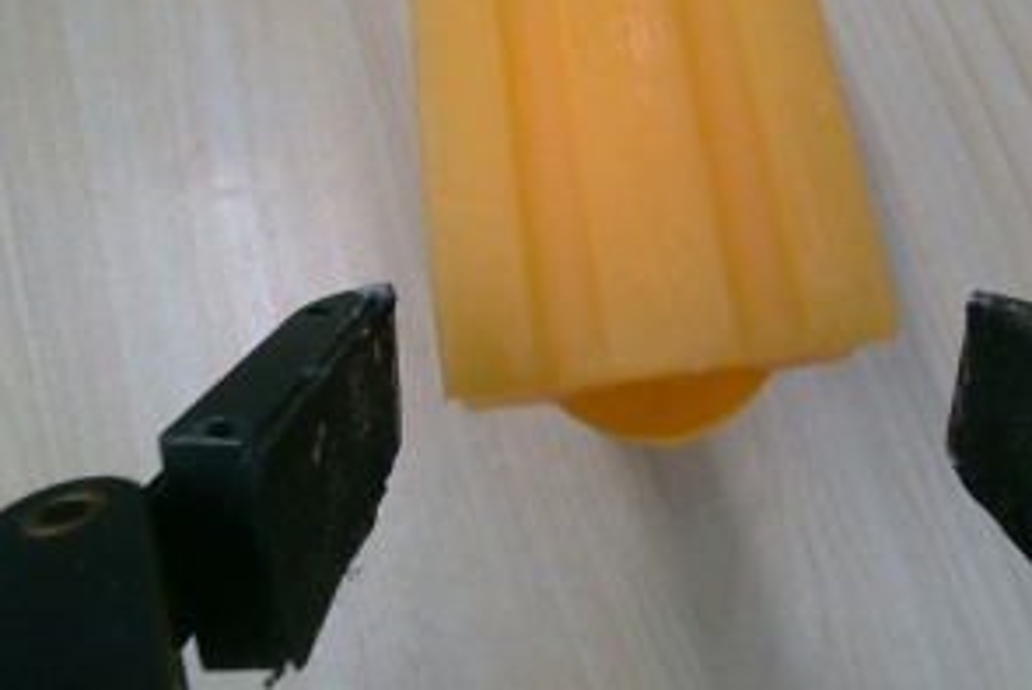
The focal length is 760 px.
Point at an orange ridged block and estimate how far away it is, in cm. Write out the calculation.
Pixel: (655, 246)
Endpoints: (425, 155), (847, 124)
Size in the image = sqrt((847 - 425)**2 + (155 - 124)**2) = 423 px
Physical size ~ 7.2 cm
Distance = focal length * physical size / size in the image = 760 * 7.2 / 423 = 12.9 cm
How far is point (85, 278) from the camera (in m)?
0.205
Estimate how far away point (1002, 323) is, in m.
0.087
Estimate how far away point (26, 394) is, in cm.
19.7
